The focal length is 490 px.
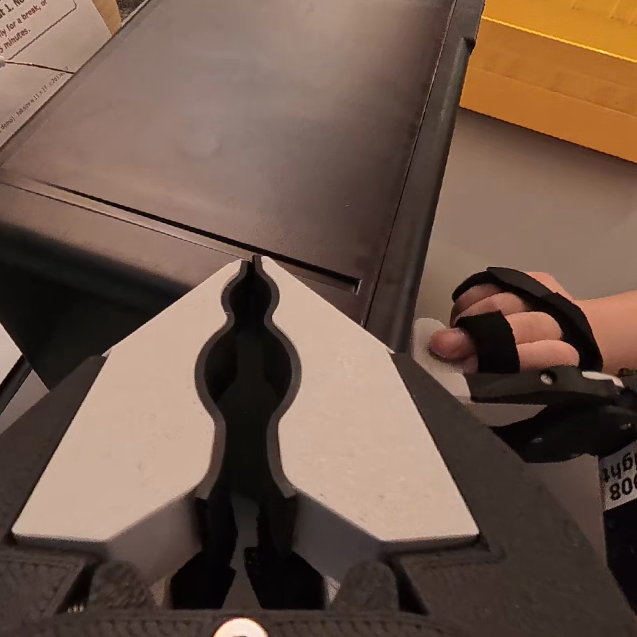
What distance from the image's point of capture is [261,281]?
0.398ft

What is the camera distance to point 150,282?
0.490 feet

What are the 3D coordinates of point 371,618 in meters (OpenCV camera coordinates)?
(0.005, 0.032, 0.054)

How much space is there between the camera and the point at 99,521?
64 millimetres

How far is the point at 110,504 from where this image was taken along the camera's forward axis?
0.066 meters

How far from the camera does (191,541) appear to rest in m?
0.071

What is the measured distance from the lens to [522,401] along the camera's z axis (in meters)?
0.250

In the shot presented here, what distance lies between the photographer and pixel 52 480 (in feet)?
0.223

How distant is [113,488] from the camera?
6.8 centimetres

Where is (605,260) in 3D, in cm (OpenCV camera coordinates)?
(25.7, -5.4, 49.6)

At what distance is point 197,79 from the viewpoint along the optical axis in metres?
0.204

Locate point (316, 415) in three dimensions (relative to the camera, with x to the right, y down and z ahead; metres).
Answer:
(-0.001, 0.016, 0.083)
